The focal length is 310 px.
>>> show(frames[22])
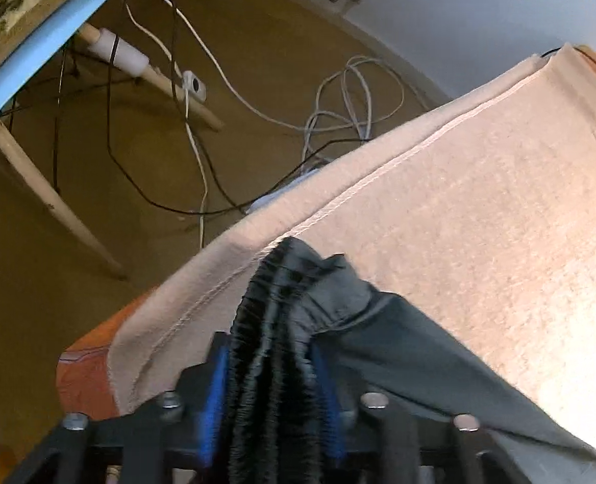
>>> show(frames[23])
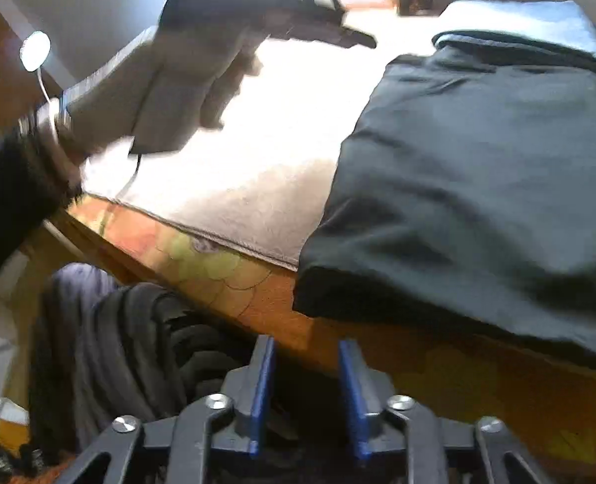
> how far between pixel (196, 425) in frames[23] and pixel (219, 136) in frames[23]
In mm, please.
325
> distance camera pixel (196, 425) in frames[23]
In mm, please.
62
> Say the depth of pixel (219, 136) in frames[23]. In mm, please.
333
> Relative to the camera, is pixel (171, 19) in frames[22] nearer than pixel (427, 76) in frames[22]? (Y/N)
N
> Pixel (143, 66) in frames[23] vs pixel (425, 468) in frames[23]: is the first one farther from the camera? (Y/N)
Y
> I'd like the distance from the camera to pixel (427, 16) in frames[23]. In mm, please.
388
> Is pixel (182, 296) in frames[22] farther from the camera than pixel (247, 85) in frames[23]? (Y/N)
N
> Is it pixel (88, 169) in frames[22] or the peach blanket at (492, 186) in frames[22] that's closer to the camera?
peach blanket at (492, 186) in frames[22]
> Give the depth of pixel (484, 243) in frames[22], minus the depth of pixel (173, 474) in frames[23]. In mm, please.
113
